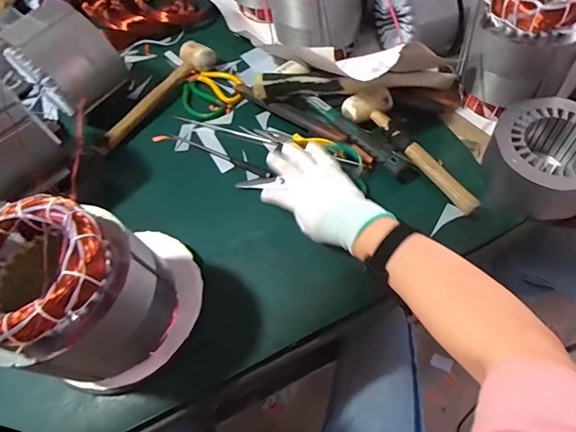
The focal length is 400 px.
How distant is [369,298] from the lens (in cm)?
47.1

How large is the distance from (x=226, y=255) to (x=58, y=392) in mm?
246

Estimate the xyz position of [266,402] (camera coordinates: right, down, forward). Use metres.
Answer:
(-0.055, 0.526, 1.127)

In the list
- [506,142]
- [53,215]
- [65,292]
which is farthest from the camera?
[506,142]

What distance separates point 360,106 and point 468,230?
245 mm

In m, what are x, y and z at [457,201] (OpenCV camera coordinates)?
(0.226, -0.019, 0.501)

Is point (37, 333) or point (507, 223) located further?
point (507, 223)

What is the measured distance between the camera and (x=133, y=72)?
2.591 ft

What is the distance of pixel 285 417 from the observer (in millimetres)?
1141

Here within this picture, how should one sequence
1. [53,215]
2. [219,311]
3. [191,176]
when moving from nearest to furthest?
1. [53,215]
2. [219,311]
3. [191,176]

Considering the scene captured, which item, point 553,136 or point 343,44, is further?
point 343,44

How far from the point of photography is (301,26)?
2.223 feet

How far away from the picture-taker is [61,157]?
2.015ft

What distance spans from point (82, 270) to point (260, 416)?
93.1 centimetres

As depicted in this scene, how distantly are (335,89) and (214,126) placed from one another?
8.43 inches

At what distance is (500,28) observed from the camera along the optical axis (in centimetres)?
50.8

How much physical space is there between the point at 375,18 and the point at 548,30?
11.87 inches

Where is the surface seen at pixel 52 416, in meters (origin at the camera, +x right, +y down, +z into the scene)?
(-0.270, 0.233, 0.493)

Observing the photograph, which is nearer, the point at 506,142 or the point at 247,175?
the point at 506,142

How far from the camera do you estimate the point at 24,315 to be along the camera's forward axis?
33.5cm

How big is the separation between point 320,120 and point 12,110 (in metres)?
0.401

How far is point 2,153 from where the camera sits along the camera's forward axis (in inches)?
20.76

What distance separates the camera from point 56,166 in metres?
0.614
